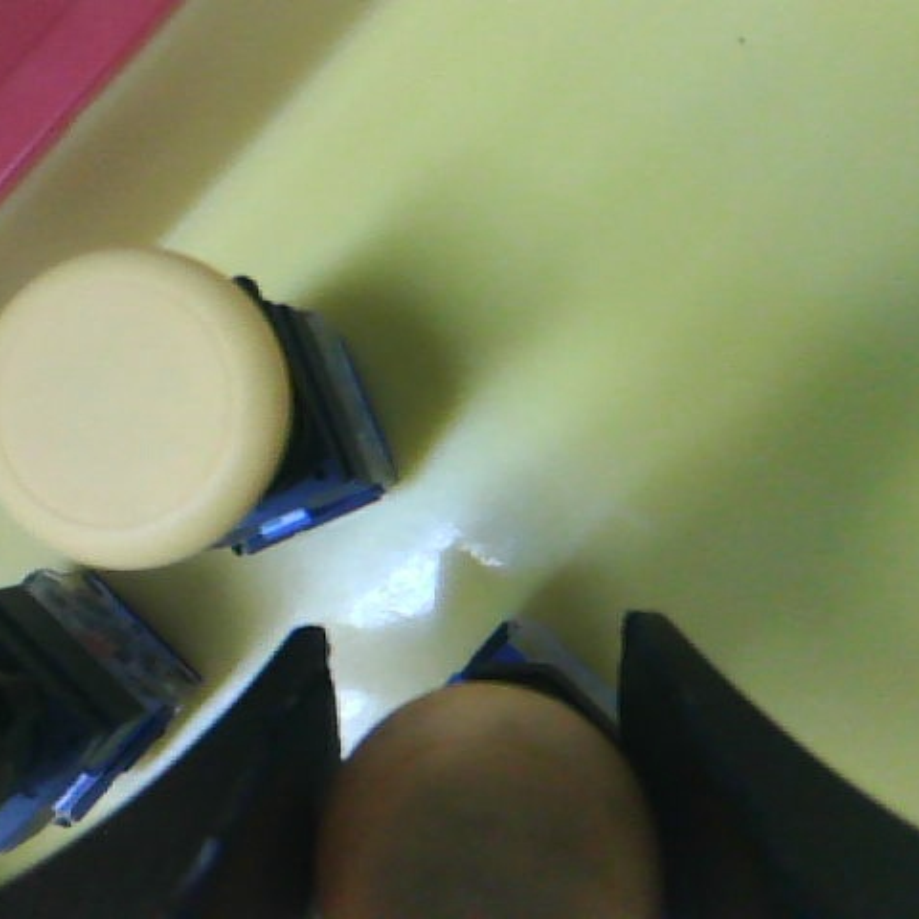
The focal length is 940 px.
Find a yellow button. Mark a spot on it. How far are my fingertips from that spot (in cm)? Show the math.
Where the fingertips would meet: pixel (495, 695), depth ≈ 11.7 cm
Yellow button: pixel (134, 401), depth ≈ 11.1 cm
Ahead = object depth − fingertip depth = 11.1 − 11.7 = -0.6 cm
Right of the fingertips ≈ -4.3 cm
Down from the fingertips ≈ -3.6 cm
Total distance = √(ahead² + right² + down²) = √((-0.6)² + (-4.3)² + (-3.6)²) = 5.6 cm
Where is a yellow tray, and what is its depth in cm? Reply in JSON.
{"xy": [703, 288], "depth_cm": 17.7}
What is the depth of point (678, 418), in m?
0.18
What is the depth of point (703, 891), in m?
0.08
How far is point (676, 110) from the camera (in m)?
0.18
